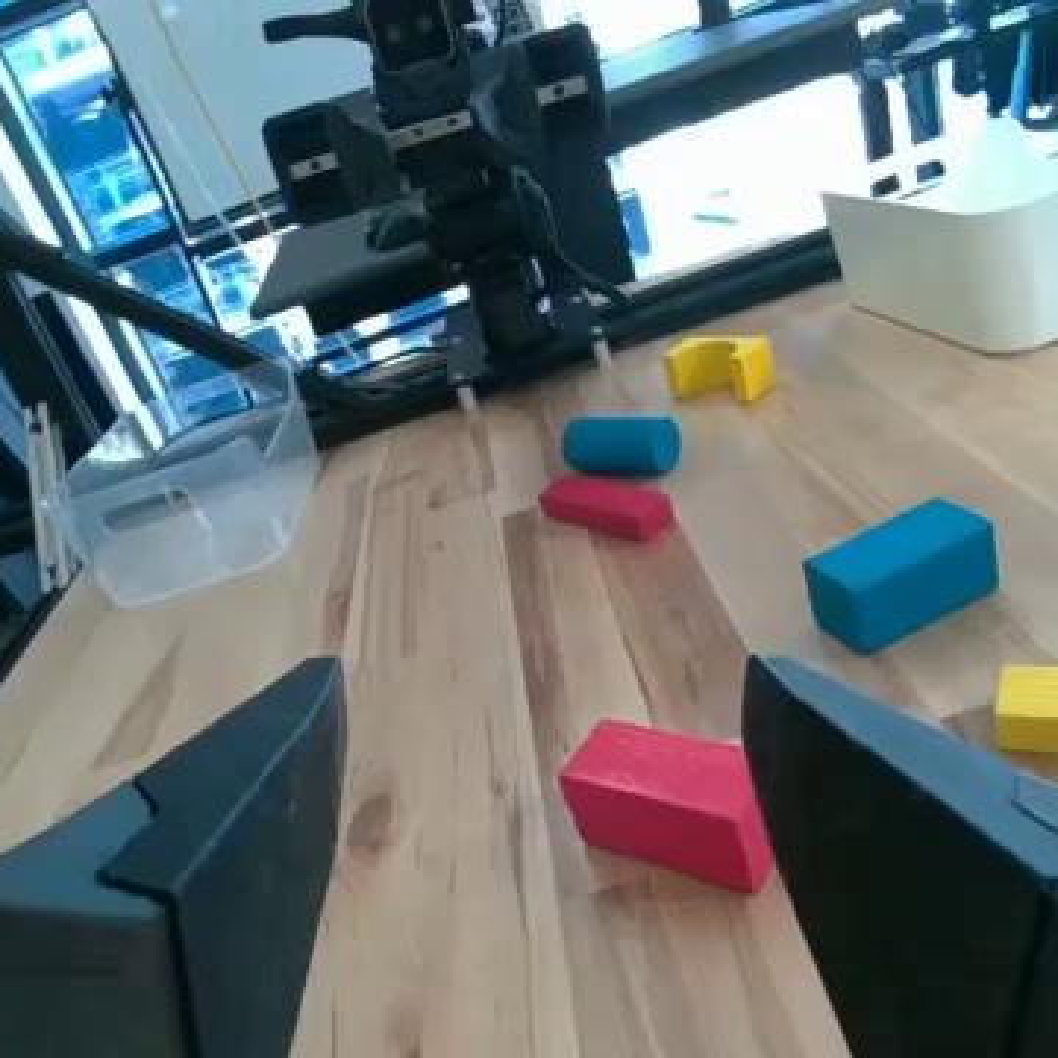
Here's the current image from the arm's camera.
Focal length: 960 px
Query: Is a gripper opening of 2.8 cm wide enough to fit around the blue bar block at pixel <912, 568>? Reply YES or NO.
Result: NO
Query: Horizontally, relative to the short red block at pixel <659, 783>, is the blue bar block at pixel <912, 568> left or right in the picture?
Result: Right
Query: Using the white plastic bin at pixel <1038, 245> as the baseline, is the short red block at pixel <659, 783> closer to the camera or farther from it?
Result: Closer
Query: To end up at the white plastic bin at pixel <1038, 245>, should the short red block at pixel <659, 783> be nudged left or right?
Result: Right
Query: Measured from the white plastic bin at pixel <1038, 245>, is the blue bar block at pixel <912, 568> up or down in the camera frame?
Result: Down
